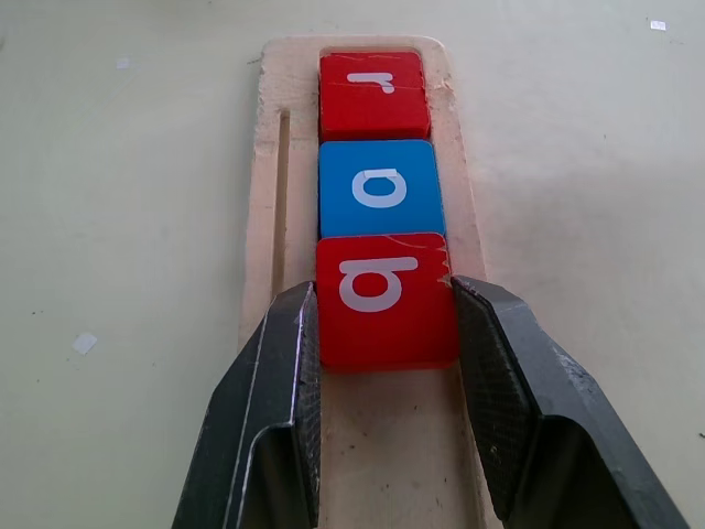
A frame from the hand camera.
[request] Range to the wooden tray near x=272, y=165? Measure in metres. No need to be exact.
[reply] 0.12 metres.
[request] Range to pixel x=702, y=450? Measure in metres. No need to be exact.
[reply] 0.10 metres.
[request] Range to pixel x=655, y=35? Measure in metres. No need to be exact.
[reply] 0.15 metres.
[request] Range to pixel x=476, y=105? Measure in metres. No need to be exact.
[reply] 0.14 metres.
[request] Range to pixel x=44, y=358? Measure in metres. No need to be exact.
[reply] 0.10 metres.
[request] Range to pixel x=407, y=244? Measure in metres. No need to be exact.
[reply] 0.10 metres.
